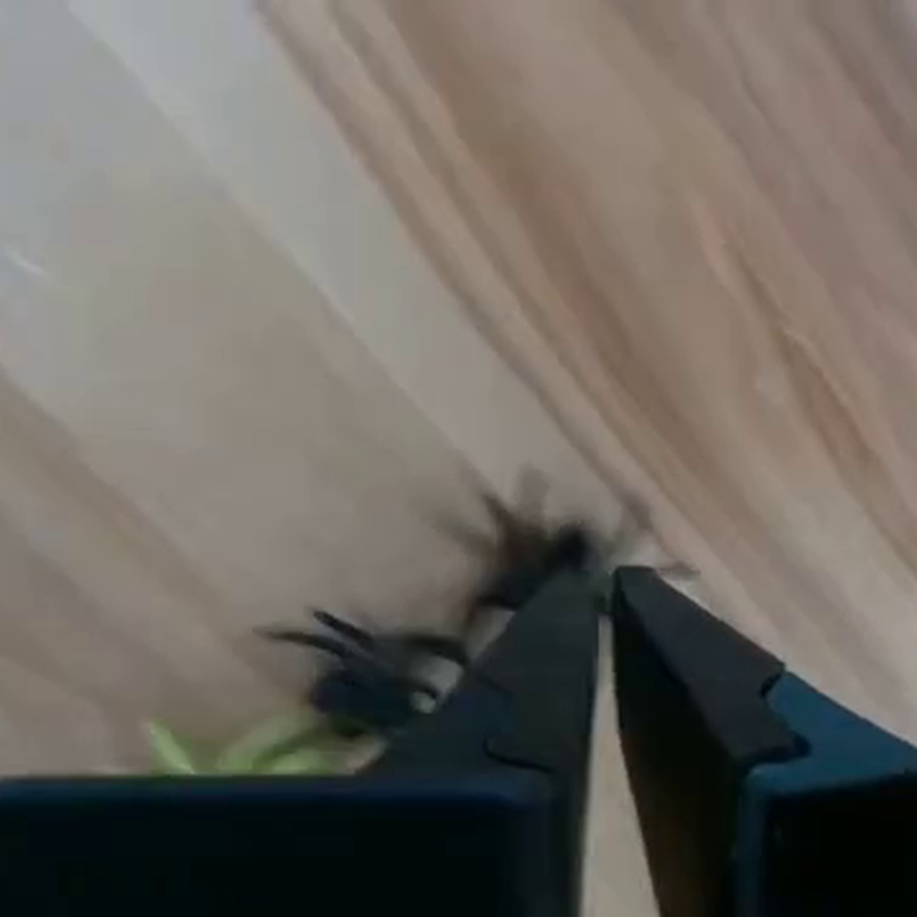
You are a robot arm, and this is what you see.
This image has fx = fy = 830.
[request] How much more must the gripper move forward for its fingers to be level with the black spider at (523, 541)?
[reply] 0.8 cm
